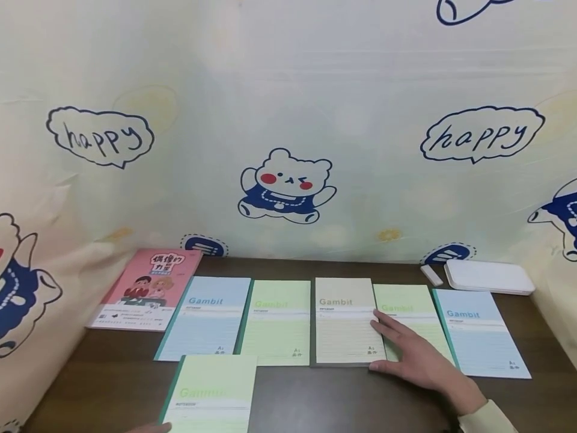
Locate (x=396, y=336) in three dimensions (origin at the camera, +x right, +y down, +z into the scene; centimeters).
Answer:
(21.1, 26.0, 53.0)

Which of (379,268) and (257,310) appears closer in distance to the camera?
(257,310)

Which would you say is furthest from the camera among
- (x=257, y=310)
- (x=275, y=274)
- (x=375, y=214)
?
(x=275, y=274)

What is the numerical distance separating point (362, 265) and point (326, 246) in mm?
138

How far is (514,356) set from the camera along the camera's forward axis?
1.762 feet

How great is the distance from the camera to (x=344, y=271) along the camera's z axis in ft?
2.363

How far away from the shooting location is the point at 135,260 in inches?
31.08

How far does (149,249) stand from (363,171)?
0.626 meters

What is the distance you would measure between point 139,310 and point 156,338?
0.089m

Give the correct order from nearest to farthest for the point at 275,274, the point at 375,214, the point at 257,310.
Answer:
the point at 375,214 < the point at 257,310 < the point at 275,274

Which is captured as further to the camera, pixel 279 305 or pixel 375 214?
pixel 279 305

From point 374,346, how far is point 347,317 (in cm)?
8.0

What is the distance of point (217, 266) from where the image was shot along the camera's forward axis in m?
0.763

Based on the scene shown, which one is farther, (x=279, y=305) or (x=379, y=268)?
(x=379, y=268)

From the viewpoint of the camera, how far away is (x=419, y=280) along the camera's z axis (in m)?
0.694

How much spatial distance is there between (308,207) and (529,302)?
24.26 inches

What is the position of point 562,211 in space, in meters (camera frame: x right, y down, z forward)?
(0.585, -0.012, 0.538)

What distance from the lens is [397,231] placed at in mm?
631

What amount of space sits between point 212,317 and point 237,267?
5.95 inches

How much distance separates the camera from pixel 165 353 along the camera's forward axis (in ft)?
1.932

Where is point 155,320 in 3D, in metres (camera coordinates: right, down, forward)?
(-0.282, 0.248, 0.647)

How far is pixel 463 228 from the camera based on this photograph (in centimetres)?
61.7

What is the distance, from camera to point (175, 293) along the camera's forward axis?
70.1 cm
